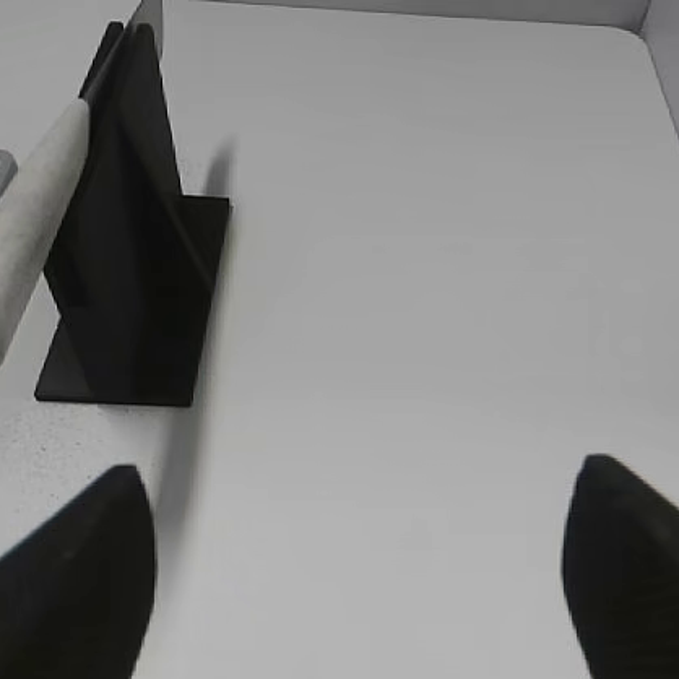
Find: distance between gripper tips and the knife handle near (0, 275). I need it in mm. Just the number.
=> 189
